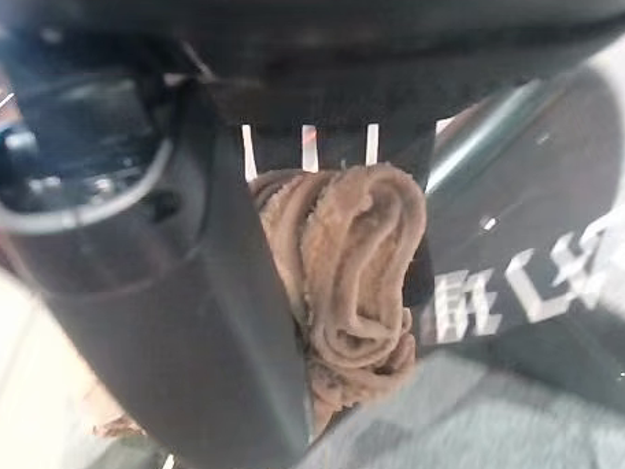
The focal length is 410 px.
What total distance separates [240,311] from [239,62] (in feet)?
0.11

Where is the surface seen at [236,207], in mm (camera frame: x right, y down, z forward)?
(-11, -4, 60)

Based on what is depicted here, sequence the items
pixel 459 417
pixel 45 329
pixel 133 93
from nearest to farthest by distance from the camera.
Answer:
pixel 133 93 → pixel 45 329 → pixel 459 417

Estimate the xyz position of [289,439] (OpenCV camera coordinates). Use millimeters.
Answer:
(-4, 39, 78)

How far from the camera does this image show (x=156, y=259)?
0.05 metres

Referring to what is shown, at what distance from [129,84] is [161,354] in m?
0.04

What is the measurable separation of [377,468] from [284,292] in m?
0.44

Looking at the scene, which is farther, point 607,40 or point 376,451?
point 376,451

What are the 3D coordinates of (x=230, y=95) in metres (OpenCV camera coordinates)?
(-0.012, -0.021, 0.062)

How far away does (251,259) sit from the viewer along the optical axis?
0.208 ft

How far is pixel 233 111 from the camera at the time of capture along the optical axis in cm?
6.8

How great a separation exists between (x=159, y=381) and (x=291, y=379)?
23mm

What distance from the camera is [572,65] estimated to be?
5.9 cm

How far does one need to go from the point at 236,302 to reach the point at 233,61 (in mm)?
33

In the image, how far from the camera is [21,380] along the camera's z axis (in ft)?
0.97

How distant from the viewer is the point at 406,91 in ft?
0.20

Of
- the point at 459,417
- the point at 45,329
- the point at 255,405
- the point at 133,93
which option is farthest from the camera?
the point at 459,417

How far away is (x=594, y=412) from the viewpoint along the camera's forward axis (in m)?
0.36

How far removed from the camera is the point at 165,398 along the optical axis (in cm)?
6.6

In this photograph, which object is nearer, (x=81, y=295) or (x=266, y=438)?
(x=81, y=295)

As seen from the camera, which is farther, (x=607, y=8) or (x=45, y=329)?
(x=45, y=329)

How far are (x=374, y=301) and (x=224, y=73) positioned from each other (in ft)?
0.16

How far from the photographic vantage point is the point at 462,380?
1.452 feet
